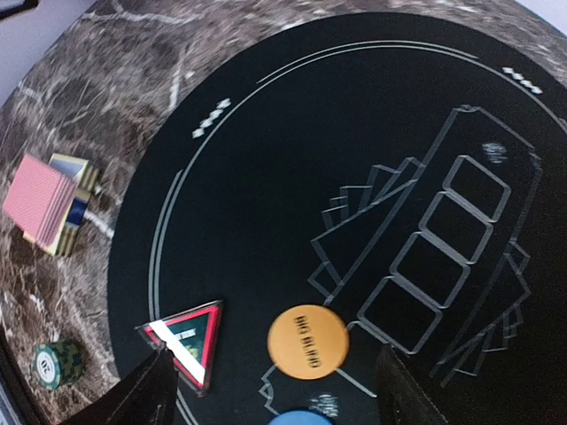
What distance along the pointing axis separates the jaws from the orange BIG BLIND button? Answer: about 67 millimeters
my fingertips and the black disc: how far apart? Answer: about 152 millimeters
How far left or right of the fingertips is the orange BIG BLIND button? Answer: 20 millimeters to the right
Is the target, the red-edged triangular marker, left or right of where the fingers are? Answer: left
